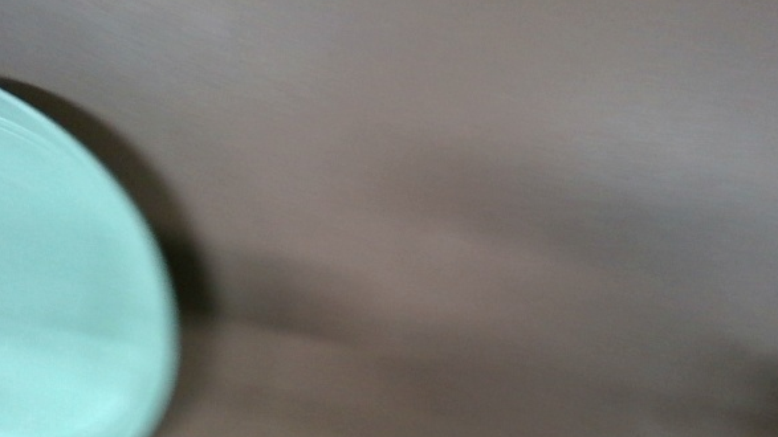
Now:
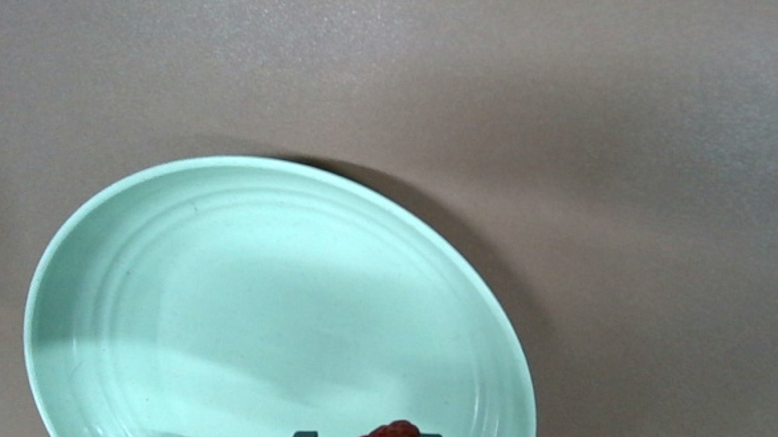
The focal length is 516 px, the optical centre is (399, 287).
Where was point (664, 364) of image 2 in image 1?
[293, 253]
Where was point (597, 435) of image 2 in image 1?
[255, 321]
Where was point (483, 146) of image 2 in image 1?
[112, 63]
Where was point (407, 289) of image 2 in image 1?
[64, 188]
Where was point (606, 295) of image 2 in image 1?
[235, 193]
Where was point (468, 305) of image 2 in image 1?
[107, 195]
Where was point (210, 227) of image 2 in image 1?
out of view
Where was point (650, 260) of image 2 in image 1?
[261, 161]
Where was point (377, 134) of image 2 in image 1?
[21, 51]
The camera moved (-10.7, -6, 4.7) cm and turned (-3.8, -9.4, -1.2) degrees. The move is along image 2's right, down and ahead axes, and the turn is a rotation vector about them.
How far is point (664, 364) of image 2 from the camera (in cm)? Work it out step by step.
Same point in image 1: (293, 253)
Lens distortion: small
With the camera's turn undone = (293, 253) rotated by (3.8, 9.4, 1.2) degrees = (380, 218)
Parallax in x = 380 - 664 = -284 px
Pixels from centre = 380 - 399 = -19 px
Depth = (focal length · move right - pixels from centre · move ahead) / parallax = (516 · (-10.7) - (-19) · 4.7) / (-284) = (-5521.2 - (-89.3)) / (-284) = -5431.9 / (-284) = 19.1 cm
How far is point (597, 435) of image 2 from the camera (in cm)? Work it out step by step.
Same point in image 1: (255, 321)
Lens distortion: small
With the camera's turn undone = (255, 321) rotated by (3.8, 9.4, 1.2) degrees = (343, 284)
Parallax in x = 343 - 597 = -254 px
Pixels from centre = 343 - 399 = -56 px
Depth = (focal length · move right - pixels from centre · move ahead) / parallax = (516 · (-10.7) - (-56) · 4.7) / (-254) = (-5521.2 - (-263.2)) / (-254) = -5258 / (-254) = 20.7 cm
